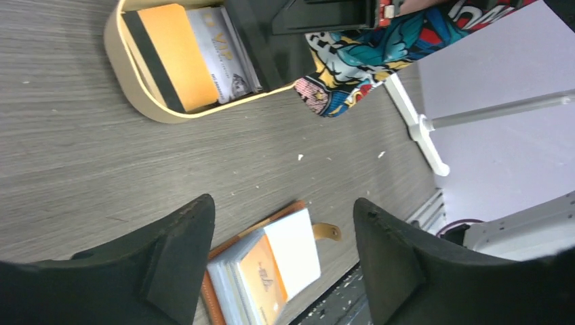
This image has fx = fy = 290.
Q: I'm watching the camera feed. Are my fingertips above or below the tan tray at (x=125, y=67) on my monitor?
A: below
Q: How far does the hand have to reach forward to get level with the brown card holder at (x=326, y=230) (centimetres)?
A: 9.6cm
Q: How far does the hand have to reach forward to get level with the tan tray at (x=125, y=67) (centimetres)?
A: 10.4cm
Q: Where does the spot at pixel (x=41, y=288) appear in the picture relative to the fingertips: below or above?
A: below
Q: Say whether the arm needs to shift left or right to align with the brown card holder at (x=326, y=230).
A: right
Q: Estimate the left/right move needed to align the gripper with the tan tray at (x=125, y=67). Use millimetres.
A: left by 113mm
